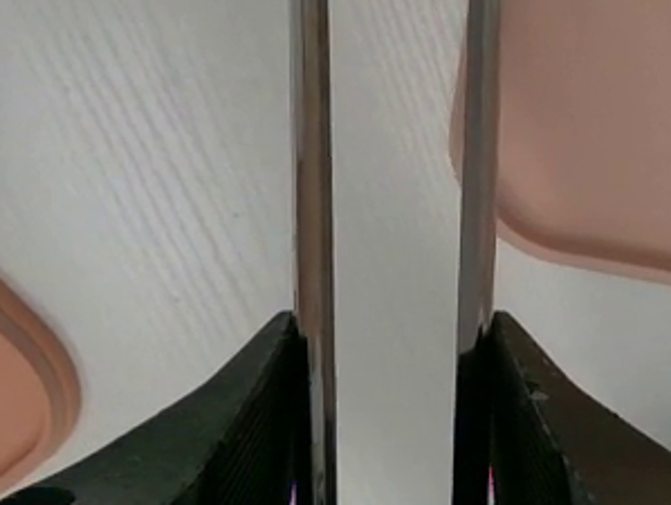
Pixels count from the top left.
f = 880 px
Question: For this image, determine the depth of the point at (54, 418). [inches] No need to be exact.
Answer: 13 inches.

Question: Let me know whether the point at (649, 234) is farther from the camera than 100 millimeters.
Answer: Yes.

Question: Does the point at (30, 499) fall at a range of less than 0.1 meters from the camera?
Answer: Yes.

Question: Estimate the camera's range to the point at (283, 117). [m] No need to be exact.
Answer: 0.26 meters.

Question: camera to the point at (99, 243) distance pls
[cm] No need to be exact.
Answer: 30 centimeters.

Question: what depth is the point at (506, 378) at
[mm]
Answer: 111 millimeters.

